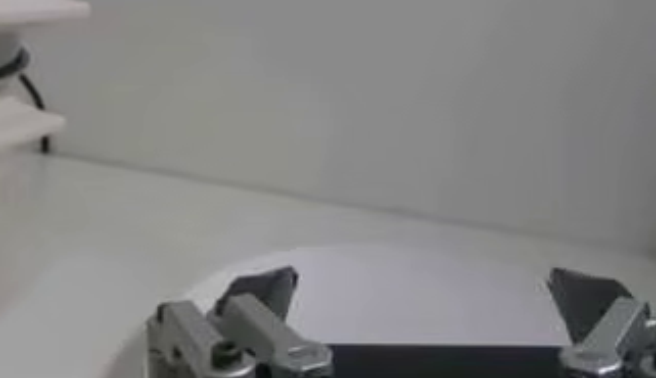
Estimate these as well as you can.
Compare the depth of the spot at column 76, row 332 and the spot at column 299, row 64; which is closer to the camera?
the spot at column 76, row 332
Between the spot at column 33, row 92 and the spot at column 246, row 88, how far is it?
8.2 inches
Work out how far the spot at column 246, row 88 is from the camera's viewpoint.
26.1 inches
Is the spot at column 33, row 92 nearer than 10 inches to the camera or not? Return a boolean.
false
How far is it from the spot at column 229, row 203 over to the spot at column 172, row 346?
18.9 inches
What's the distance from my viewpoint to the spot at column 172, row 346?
6.7 inches
